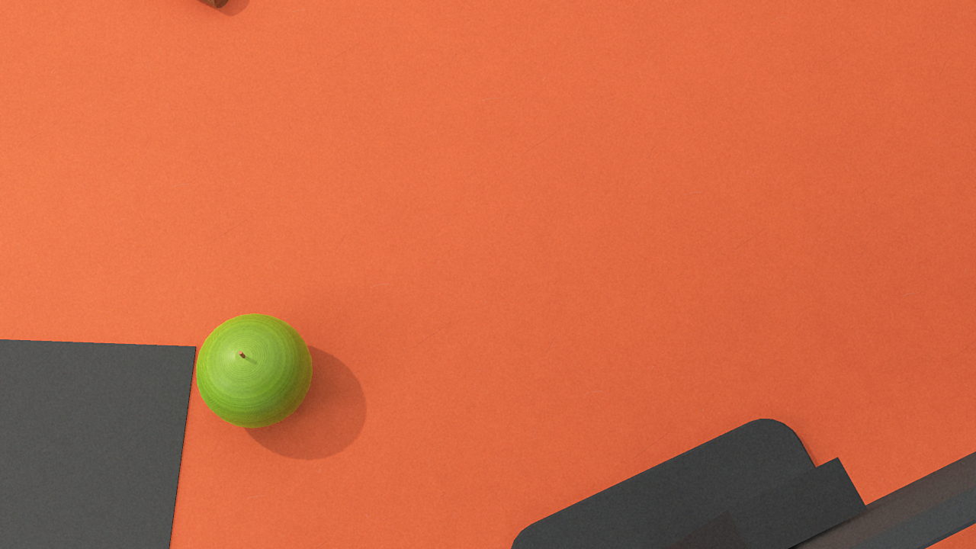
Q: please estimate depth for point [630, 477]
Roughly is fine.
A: From where the picture was taken, point [630, 477] is about 29 inches away.
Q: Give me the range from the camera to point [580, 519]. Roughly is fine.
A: Point [580, 519] sits 29 inches from the camera.
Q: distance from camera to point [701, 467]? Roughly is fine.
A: The camera is separated from point [701, 467] by 29 inches.
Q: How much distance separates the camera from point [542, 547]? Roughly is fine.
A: The distance from the camera to point [542, 547] is 29 inches.
